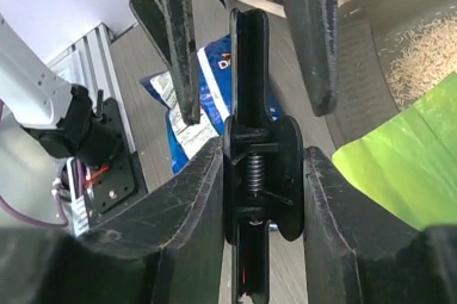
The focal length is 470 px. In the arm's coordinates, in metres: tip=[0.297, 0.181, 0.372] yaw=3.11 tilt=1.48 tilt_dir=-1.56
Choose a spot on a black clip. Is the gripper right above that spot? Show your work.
Black clip: at (263, 147)
Going straight down, the gripper lands at: (265, 150)
Error right in the image ≈ 0.003 m
Error up in the image ≈ -0.003 m
Image right, in the arm's axes = (cos(yaw), sin(yaw)) = (cos(3.11), sin(3.11)) = (-1.000, 0.032)
Image up, in the arm's axes = (-sin(yaw), cos(yaw)) = (-0.032, -1.000)
Move = error right × image right + error up × image up = 0.003 × (-1.000, 0.032) + (-0.003) × (-0.032, -1.000) = (-0.003, 0.003) m
Goal = tip + move = (0.297, 0.181) + (-0.003, 0.003) = (0.294, 0.184) m
Distance to move = √((-0.003)² + 0.003²) = 0.004 m
Lined up (within 0.02 m)? 0.004 < 0.02, so yes
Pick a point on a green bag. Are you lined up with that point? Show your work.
Green bag: at (440, 165)
Going straight down, the gripper lands at: (265, 150)
Error right in the image ≈ 0.043 m
Error up in the image ≈ 0.061 m, ignoring height (the point only appears below the landing spot because of the viewpoint)
Image right, in the arm's axes = (cos(yaw), sin(yaw)) = (cos(3.11), sin(3.11)) = (-1.000, 0.032)
Image up, in the arm's axes = (-sin(yaw), cos(yaw)) = (-0.032, -1.000)
Move = error right × image right + error up × image up = 0.043 × (-1.000, 0.032) + 0.061 × (-0.032, -1.000) = (-0.045, -0.060) m
Goal = tip + move = (0.297, 0.181) + (-0.045, -0.060) = (0.252, 0.121) m
Distance to move = √((-0.045)² + (-0.060)²) = 0.075 m
Lined up (within 0.02 m)? 0.075 ≥ 0.02, so no
